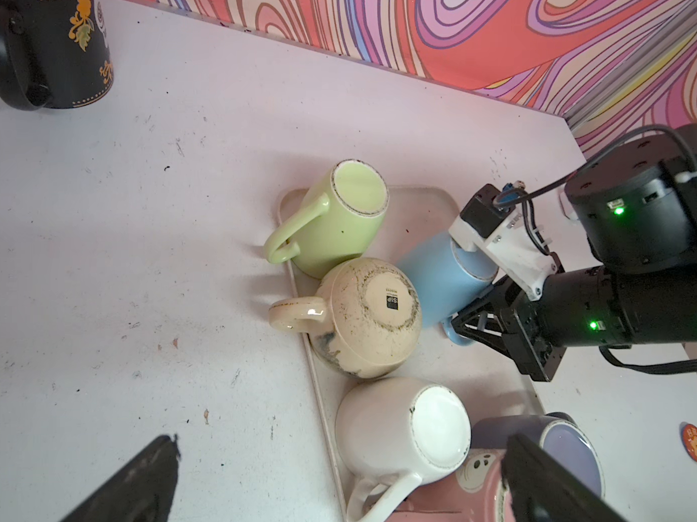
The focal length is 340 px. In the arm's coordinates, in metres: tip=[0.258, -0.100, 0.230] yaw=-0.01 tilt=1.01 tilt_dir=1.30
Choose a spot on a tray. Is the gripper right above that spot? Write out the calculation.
Tray: at (493, 390)
Where the gripper would land: (233, 460)
Gap right in the picture: about 0.284 m
Gap up in the picture: about 0.066 m
Picture right, in the arm's axes = (cos(yaw), sin(yaw)) = (cos(-0.01), sin(-0.01)) = (1.000, -0.010)
Picture up, in the arm's axes = (-sin(yaw), cos(yaw)) = (0.010, 1.000)
Move = gap right * picture right + gap up * picture up = 0.284 * (1.000, -0.010) + 0.066 * (0.010, 1.000) = (0.285, 0.063) m
New position = tip + move = (0.258, -0.100) + (0.285, 0.063) = (0.543, -0.037) m
Distance to move = sqrt(0.285^2 + 0.063^2) = 0.292 m
Lined up (within 0.02 m)? 0.292 >= 0.02, so no
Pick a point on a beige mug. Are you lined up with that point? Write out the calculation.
Beige mug: at (359, 319)
Where the gripper would land: (233, 460)
Gap right in the picture: about 0.071 m
Gap up in the picture: about 0.091 m
Picture right, in the arm's axes = (cos(yaw), sin(yaw)) = (cos(-0.01), sin(-0.01)) = (1.000, -0.010)
Picture up, in the arm's axes = (-sin(yaw), cos(yaw)) = (0.010, 1.000)
Move = gap right * picture right + gap up * picture up = 0.071 * (1.000, -0.010) + 0.091 * (0.010, 1.000) = (0.072, 0.090) m
New position = tip + move = (0.258, -0.100) + (0.072, 0.090) = (0.330, -0.010) m
Distance to move = sqrt(0.072^2 + 0.090^2) = 0.115 m
Lined up (within 0.02 m)? 0.115 >= 0.02, so no
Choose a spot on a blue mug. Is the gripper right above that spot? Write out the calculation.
Blue mug: at (449, 273)
Where the gripper would land: (233, 460)
Gap right in the picture: about 0.169 m
Gap up in the picture: about 0.147 m
Picture right, in the arm's axes = (cos(yaw), sin(yaw)) = (cos(-0.01), sin(-0.01)) = (1.000, -0.010)
Picture up, in the arm's axes = (-sin(yaw), cos(yaw)) = (0.010, 1.000)
Move = gap right * picture right + gap up * picture up = 0.169 * (1.000, -0.010) + 0.147 * (0.010, 1.000) = (0.170, 0.145) m
New position = tip + move = (0.258, -0.100) + (0.170, 0.145) = (0.428, 0.045) m
Distance to move = sqrt(0.170^2 + 0.145^2) = 0.223 m
Lined up (within 0.02 m)? 0.223 >= 0.02, so no
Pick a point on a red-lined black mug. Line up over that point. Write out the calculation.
Red-lined black mug: at (31, 16)
Where the gripper would land: (233, 460)
Gap right in the picture: about -0.205 m
Gap up in the picture: about 0.283 m
Picture right, in the arm's axes = (cos(yaw), sin(yaw)) = (cos(-0.01), sin(-0.01)) = (1.000, -0.010)
Picture up, in the arm's axes = (-sin(yaw), cos(yaw)) = (0.010, 1.000)
Move = gap right * picture right + gap up * picture up = -0.205 * (1.000, -0.010) + 0.283 * (0.010, 1.000) = (-0.202, 0.285) m
New position = tip + move = (0.258, -0.100) + (-0.202, 0.285) = (0.056, 0.185) m
Distance to move = sqrt((-0.202)^2 + 0.285^2) = 0.349 m
Lined up before the move (within 0.02 m)? 0.349 >= 0.02, so no
